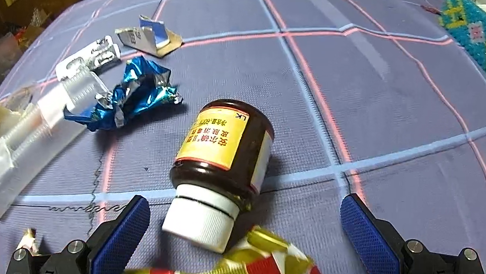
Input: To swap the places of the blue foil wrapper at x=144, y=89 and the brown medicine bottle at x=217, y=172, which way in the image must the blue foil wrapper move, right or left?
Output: Right.
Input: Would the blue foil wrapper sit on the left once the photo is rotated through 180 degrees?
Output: No.
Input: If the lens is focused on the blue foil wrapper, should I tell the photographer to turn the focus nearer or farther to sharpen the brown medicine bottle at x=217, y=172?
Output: Nearer.
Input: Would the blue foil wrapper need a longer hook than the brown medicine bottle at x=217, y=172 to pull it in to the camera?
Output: Yes.
